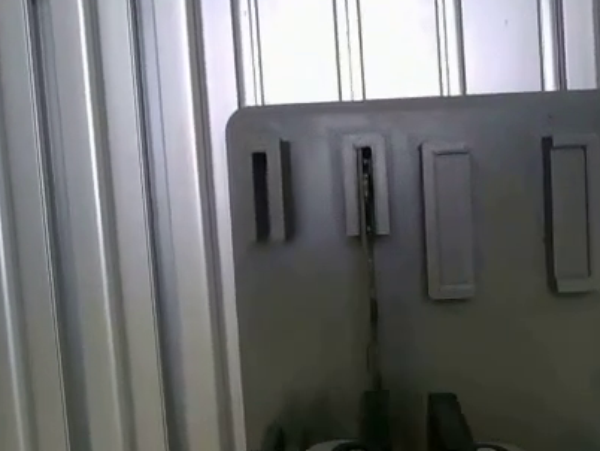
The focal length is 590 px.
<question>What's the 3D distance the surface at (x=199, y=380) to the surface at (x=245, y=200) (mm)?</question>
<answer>approximately 80 mm</answer>
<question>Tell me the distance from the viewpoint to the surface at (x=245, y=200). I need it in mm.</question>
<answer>approximately 206 mm</answer>
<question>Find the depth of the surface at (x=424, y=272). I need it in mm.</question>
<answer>approximately 221 mm</answer>
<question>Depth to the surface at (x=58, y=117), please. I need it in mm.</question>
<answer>approximately 243 mm</answer>
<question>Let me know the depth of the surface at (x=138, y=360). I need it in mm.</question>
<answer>approximately 241 mm</answer>
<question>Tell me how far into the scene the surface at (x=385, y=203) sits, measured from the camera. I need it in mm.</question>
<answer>approximately 198 mm</answer>
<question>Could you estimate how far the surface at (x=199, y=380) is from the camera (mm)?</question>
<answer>approximately 239 mm</answer>
